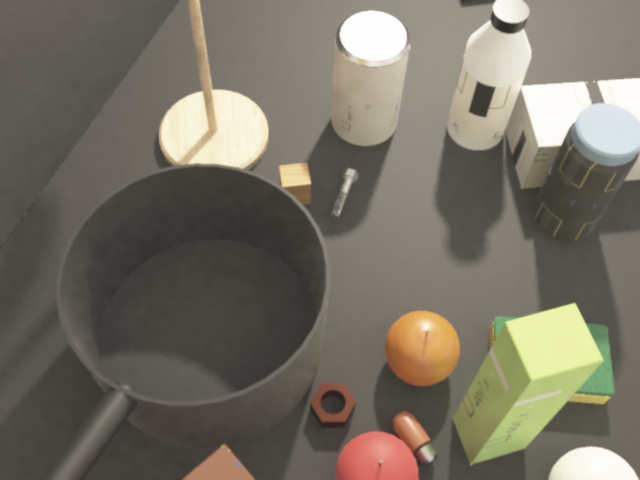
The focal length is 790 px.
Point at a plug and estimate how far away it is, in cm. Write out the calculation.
Pixel: (414, 438)
Edge pixels: (398, 414), (431, 462)
Span in the image = √((431 - 398)² + (462 - 414)²) = 58 px
Actual span ≈ 4.4 cm
Distance = focal length × actual span / span in the image = 790 × 4.4 / 58 = 59.9 cm
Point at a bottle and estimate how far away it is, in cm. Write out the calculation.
Pixel: (490, 77)
Edge pixels: (462, 63), (521, 83)
Span in the image = √((521 - 462)² + (83 - 63)²) = 62 px
Actual span ≈ 5.5 cm
Distance = focal length × actual span / span in the image = 790 × 5.5 / 62 = 70.1 cm
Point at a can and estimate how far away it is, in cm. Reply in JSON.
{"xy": [368, 77], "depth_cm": 69.2}
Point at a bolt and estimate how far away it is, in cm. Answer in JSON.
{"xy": [348, 180], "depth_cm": 75.0}
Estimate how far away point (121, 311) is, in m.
0.68
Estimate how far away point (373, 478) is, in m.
0.57
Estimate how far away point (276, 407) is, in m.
0.60
